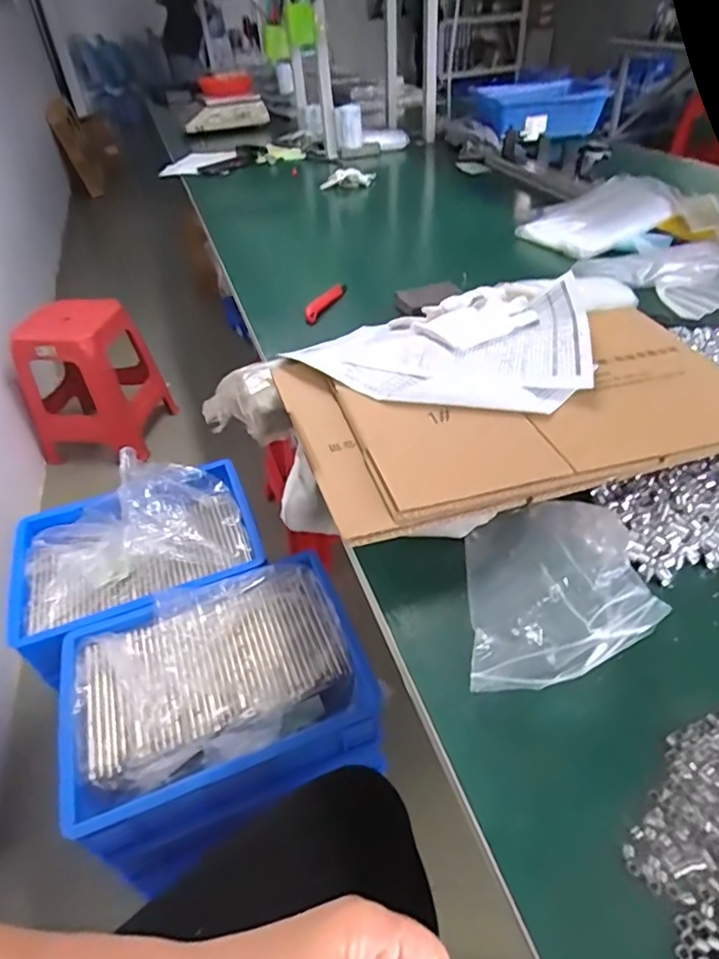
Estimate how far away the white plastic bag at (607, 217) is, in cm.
102.8
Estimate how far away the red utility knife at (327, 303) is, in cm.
90.0
